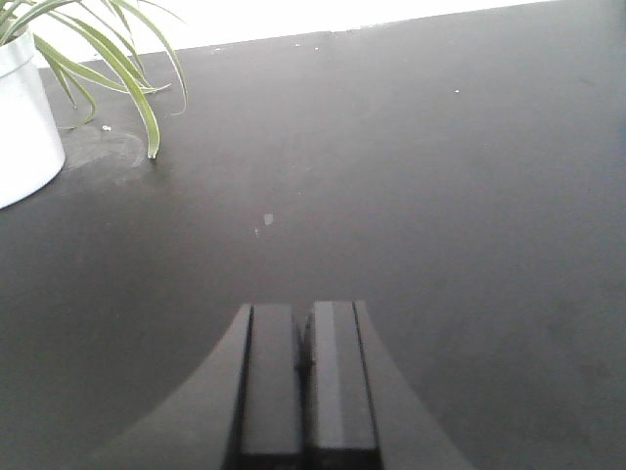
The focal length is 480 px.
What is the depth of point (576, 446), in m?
0.208
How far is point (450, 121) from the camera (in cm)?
46.2
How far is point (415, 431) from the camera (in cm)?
7.6
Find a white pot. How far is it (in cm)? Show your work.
Position in the image: (31, 151)
Edges: (32, 34), (32, 193)
Apparent size = 193 - 34 = 159 px
True size ~ 14.2 cm
Distance from the camera = focal length * true size / apparent size = 480 * 14.2 / 159 = 42.9 cm
